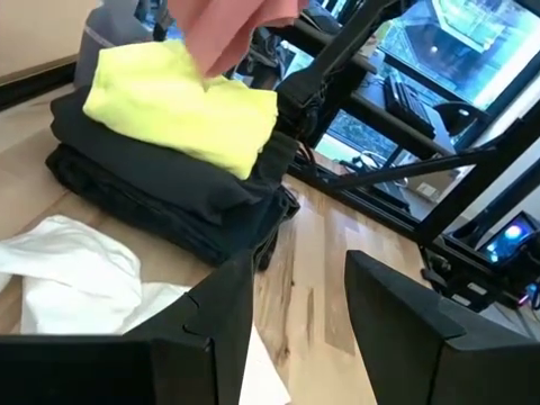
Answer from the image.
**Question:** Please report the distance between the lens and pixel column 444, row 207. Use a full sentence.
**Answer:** From the viewpoint of this photo, pixel column 444, row 207 is 724 mm away.

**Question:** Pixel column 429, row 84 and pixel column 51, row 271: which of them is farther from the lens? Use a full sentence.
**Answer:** As for pixel column 429, row 84 and pixel column 51, row 271, the farther away is pixel column 429, row 84.

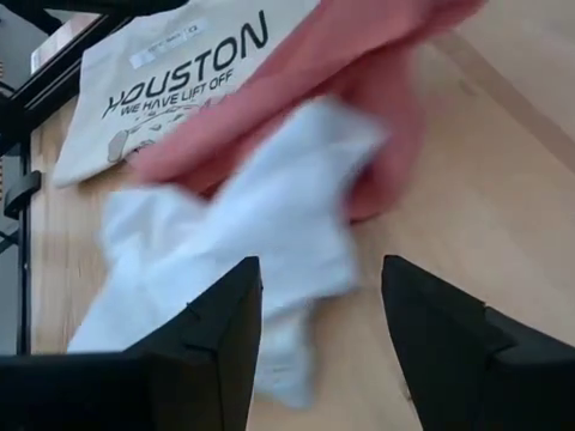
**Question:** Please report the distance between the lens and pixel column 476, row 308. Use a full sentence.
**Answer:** From the viewpoint of this photo, pixel column 476, row 308 is 75 mm away.

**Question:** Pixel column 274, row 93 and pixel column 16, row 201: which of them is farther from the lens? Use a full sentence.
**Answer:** As for pixel column 274, row 93 and pixel column 16, row 201, the farther away is pixel column 16, row 201.

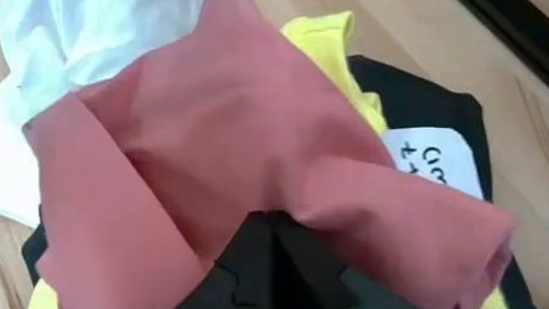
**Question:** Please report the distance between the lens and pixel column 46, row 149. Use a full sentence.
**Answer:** From the viewpoint of this photo, pixel column 46, row 149 is 111 mm away.

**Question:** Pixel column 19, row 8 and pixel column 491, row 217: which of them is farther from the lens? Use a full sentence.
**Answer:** As for pixel column 19, row 8 and pixel column 491, row 217, the farther away is pixel column 19, row 8.

